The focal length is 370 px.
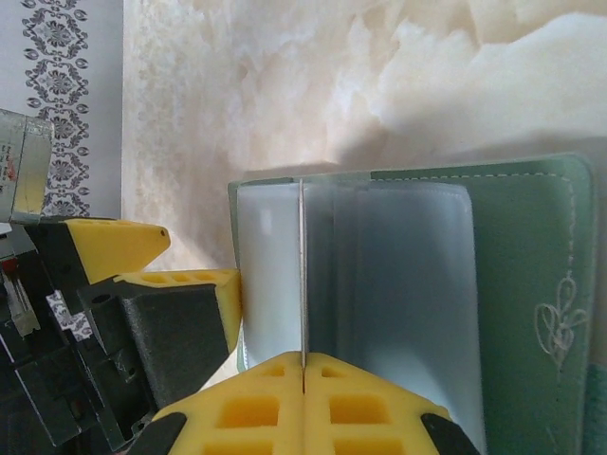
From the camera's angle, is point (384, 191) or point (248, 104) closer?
point (384, 191)

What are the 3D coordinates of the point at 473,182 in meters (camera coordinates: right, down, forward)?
(0.041, -0.012, 0.090)

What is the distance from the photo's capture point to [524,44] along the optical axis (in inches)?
3.24

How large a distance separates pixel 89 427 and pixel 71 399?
0.02m

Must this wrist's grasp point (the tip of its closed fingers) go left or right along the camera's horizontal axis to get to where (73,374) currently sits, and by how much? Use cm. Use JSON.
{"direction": "left", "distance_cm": 9.1}

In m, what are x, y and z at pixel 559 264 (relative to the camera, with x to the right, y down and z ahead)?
(0.053, 0.007, 0.077)

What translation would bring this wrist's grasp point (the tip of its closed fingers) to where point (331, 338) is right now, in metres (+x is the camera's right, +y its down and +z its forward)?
(0.008, -0.002, 0.023)

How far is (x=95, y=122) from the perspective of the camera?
1.737 ft

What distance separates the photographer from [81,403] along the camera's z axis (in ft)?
0.49

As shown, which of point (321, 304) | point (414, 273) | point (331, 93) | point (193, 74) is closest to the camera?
point (414, 273)

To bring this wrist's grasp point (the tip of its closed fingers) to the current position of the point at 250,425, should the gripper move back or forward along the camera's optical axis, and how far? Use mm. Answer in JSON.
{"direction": "back", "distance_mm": 20}

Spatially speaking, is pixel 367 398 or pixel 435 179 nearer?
pixel 367 398

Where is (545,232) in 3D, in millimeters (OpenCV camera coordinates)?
(52, 0, 79)

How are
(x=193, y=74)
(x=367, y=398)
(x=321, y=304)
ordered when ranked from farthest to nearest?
(x=193, y=74) > (x=321, y=304) > (x=367, y=398)

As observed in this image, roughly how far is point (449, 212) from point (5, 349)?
0.538 feet

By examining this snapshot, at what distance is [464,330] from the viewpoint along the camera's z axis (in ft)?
0.28

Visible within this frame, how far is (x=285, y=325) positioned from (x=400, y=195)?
0.220 ft

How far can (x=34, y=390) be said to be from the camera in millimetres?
137

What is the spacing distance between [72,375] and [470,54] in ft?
0.57

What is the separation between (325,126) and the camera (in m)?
0.14

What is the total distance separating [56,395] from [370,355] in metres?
0.12

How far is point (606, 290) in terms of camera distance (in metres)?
0.07

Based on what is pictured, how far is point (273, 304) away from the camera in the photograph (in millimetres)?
144

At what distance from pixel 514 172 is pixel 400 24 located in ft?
0.19

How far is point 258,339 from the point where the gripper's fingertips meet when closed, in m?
0.07

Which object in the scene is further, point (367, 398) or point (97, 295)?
point (97, 295)

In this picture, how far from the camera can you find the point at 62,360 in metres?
0.14
